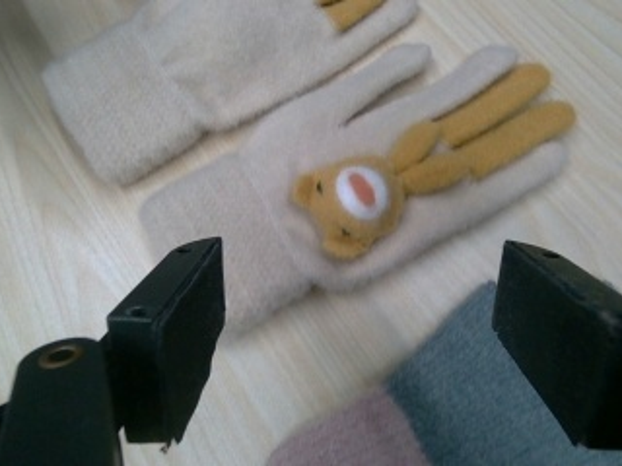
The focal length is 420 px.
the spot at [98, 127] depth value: 19.6 cm
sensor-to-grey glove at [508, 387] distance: 15.7 cm
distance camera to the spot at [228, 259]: 17.6 cm
